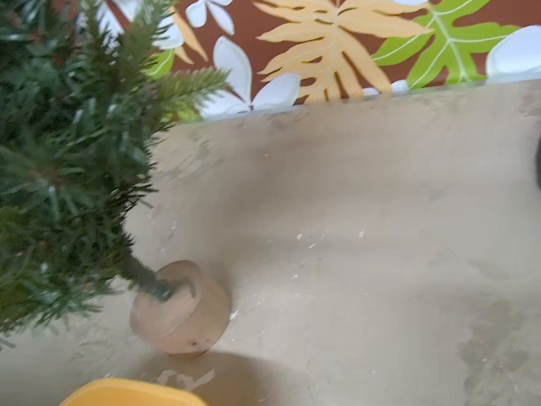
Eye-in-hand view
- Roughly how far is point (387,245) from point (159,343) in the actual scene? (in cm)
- 22.6 centimetres
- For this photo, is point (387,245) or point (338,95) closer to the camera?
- point (387,245)
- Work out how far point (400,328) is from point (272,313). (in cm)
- 12.4 centimetres
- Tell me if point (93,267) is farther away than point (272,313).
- nope
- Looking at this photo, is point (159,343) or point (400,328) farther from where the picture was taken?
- point (159,343)
